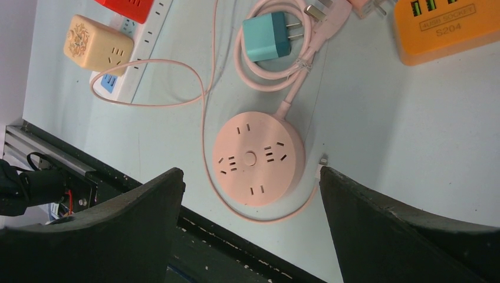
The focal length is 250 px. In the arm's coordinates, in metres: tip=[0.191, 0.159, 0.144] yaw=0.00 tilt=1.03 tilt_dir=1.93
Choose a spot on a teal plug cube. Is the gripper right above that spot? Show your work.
Teal plug cube: at (267, 46)
Going straight down, the gripper lands at: (315, 164)
Offset right in the image ≈ -0.036 m
Offset up in the image ≈ 0.118 m
Image right, in the arm's axes = (cos(yaw), sin(yaw)) = (cos(0.00), sin(0.00)) = (1.000, 0.000)
Image up, in the arm's axes = (-sin(yaw), cos(yaw)) = (0.000, 1.000)
Move = offset right · image right + offset up · image up = -0.036 · (1.000, 0.000) + 0.118 · (0.000, 1.000) = (-0.036, 0.118) m
Goal = tip + move = (0.191, 0.159) + (-0.036, 0.118) = (0.155, 0.277) m
Distance to move = √((-0.036)² + 0.118²) = 0.123 m
Lined up (within 0.02 m)? 0.123 ≥ 0.02, so no
